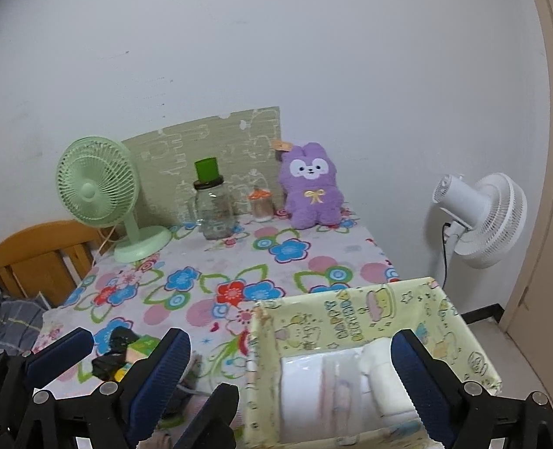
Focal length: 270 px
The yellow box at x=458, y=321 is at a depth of 191 mm.
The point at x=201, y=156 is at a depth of 693 mm.
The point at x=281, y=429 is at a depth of 205 mm.
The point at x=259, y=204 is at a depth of 665 mm.
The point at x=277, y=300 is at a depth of 256 mm.
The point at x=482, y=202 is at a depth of 562 mm.
